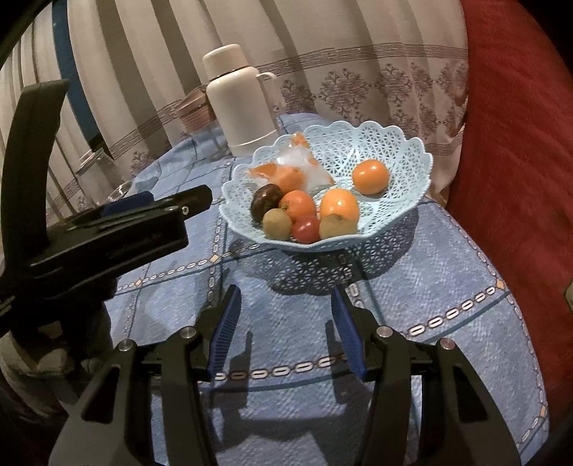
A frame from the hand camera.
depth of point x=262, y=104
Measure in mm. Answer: Close to 390 mm.
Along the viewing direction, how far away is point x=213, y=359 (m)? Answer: About 0.066 m.
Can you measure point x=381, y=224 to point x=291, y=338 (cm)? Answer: ~9.9 cm
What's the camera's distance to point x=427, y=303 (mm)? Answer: Maybe 129 mm.
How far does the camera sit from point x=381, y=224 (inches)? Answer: It's 5.1 in away.
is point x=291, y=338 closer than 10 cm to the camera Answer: no
